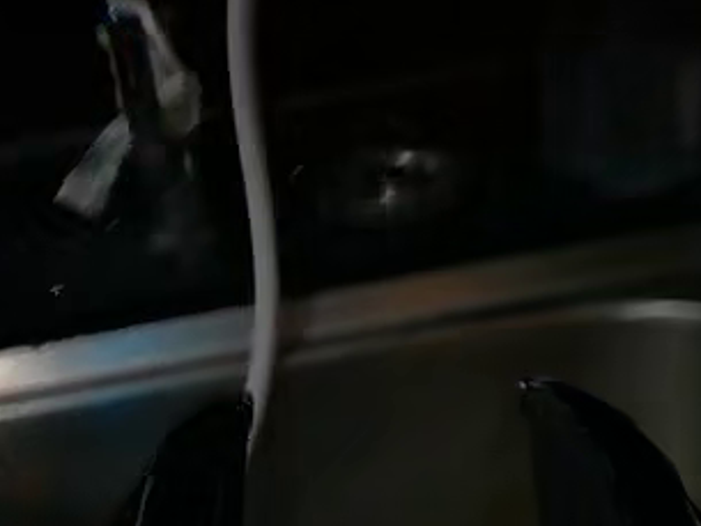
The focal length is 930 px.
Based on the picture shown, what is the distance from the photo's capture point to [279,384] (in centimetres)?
41.2

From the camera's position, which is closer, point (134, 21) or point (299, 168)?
point (134, 21)

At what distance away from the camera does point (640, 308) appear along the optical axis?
40.8 cm

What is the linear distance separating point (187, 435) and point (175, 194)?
13.20 inches

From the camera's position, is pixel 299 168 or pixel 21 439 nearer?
pixel 21 439

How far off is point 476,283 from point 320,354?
0.252 ft

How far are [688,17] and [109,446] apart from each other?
313mm

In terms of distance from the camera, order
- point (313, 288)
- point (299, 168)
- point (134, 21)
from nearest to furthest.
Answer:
point (134, 21)
point (313, 288)
point (299, 168)

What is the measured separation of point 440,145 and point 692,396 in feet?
0.56

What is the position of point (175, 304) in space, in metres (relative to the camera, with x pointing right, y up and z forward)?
(-0.079, -0.018, 0.423)

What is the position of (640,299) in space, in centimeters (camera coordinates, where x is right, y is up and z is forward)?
(12.6, -1.6, 41.1)

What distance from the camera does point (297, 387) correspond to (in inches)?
16.28

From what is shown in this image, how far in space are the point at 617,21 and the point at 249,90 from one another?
16.2 centimetres

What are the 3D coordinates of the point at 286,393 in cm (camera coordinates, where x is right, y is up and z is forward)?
(-2.9, -5.8, 41.4)

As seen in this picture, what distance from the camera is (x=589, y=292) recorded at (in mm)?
419

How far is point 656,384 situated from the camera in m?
0.42

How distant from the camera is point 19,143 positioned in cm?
46.9

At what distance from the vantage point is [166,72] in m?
0.38

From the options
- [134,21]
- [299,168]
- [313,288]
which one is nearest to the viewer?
[134,21]

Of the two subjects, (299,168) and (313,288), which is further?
(299,168)

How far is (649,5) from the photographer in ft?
1.32

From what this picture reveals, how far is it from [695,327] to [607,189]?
0.08m

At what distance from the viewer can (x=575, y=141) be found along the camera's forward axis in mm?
448
